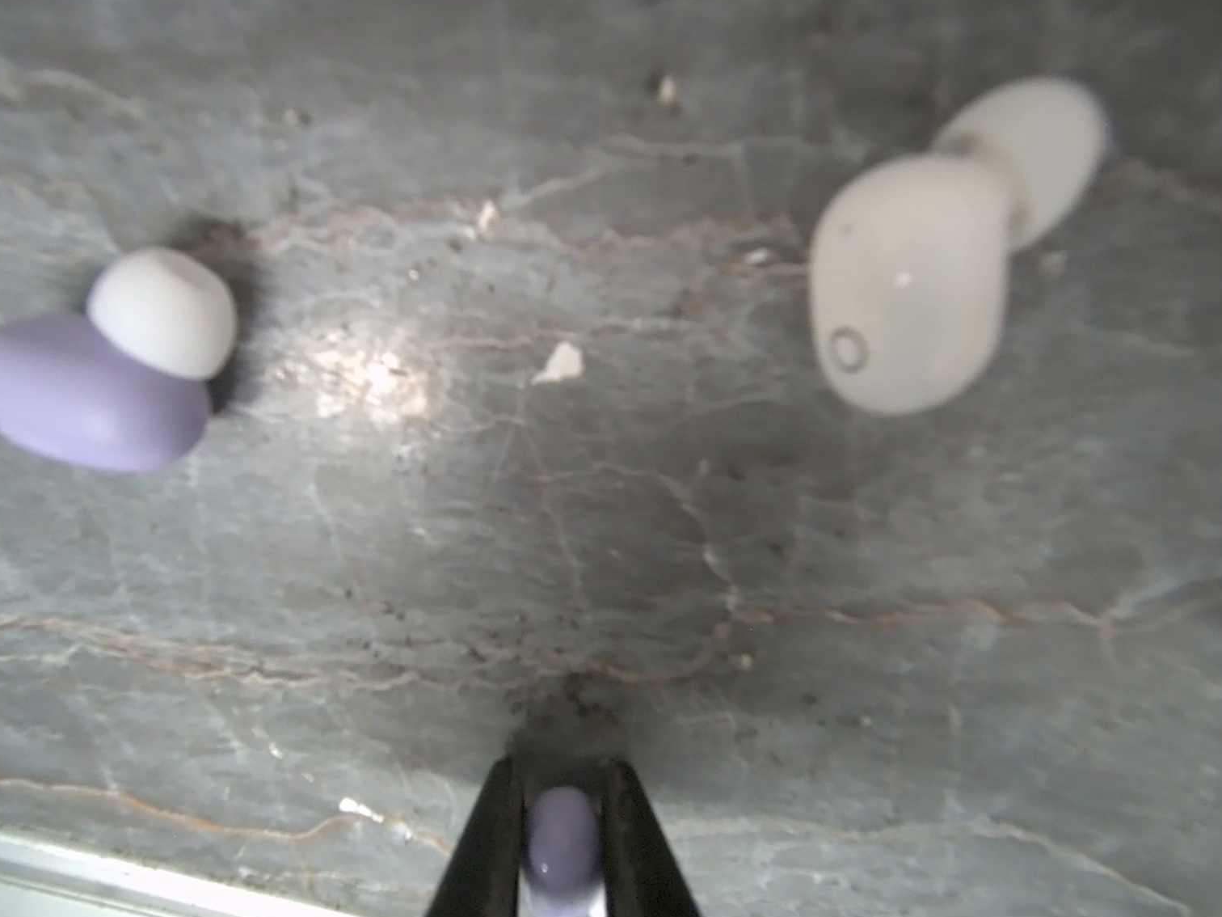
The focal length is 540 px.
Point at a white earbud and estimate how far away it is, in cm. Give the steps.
Position in the image: (919, 228)
Opposite edges: (853, 181), (1007, 267)
Size in pixels = sqrt((1007 - 853)^2 + (267 - 181)^2) = 176 px
Real size ≈ 1.5 cm
Depth = focal length * real size / size in pixels = 540 * 1.5 / 176 = 4.6 cm
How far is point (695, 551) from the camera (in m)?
0.07
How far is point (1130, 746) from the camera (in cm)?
8.6
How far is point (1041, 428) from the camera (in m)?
0.07
